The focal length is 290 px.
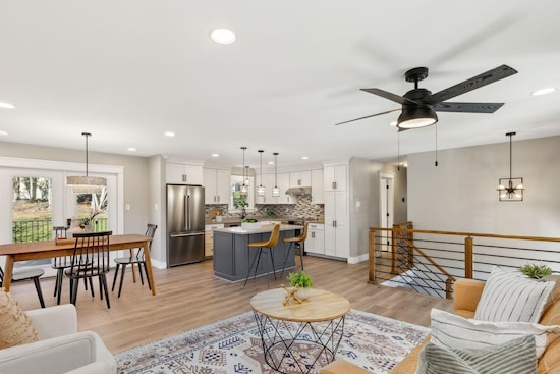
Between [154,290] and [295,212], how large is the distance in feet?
16.3

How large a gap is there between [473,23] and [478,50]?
1.22 ft

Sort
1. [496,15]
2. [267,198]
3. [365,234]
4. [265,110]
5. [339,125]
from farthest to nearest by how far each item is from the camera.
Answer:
[267,198], [365,234], [339,125], [265,110], [496,15]

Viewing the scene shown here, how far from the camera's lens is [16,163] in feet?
15.2

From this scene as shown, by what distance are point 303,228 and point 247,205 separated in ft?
11.4

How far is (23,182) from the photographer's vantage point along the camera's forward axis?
4773mm

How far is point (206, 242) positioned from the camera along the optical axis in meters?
6.64

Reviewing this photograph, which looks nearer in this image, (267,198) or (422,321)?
(422,321)

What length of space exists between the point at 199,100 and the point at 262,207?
6352mm

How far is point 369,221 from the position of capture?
717 cm

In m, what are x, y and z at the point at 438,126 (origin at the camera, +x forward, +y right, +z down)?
(4.20, 2.22, -0.84)

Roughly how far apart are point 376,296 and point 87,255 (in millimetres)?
4009

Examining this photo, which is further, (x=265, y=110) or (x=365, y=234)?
(x=365, y=234)

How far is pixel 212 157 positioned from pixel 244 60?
4.54 metres

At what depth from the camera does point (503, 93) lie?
2.90m

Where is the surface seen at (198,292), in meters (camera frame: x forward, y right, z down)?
(4.23, -1.24, 1.60)

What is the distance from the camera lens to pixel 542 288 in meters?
1.73

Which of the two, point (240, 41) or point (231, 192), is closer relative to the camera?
point (240, 41)

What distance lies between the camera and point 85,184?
3.95 meters

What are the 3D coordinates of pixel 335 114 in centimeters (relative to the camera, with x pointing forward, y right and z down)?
(344, 64, -84)

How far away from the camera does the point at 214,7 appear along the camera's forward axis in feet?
5.08

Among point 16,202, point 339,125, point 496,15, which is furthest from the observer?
point 16,202

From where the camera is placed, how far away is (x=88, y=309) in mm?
3534
